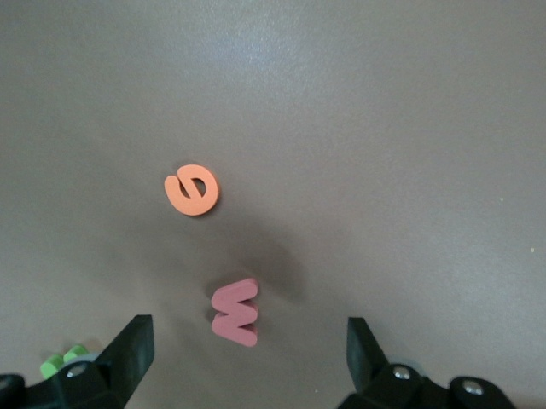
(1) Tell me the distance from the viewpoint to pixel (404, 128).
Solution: approx. 0.169 m
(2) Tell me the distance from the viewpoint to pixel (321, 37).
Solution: approx. 0.163 m
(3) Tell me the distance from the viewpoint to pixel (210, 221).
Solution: approx. 0.175 m
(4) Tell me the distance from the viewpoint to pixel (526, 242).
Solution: approx. 0.176 m
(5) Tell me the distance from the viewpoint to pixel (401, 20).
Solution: approx. 0.162 m
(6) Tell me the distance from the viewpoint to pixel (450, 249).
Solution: approx. 0.177 m
